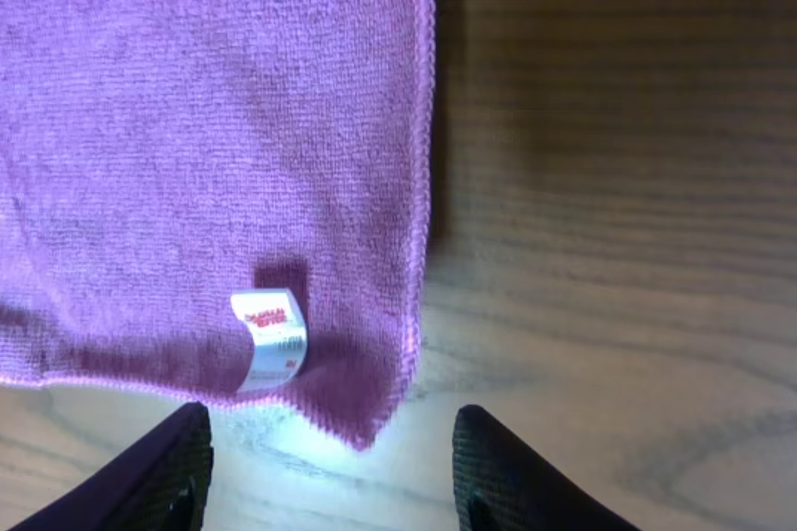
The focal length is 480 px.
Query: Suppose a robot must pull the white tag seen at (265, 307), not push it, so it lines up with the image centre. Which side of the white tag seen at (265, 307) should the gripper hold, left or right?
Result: Right.
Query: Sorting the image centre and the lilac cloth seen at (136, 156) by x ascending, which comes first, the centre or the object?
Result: The object.
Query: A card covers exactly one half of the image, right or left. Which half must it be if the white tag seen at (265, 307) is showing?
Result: Right.
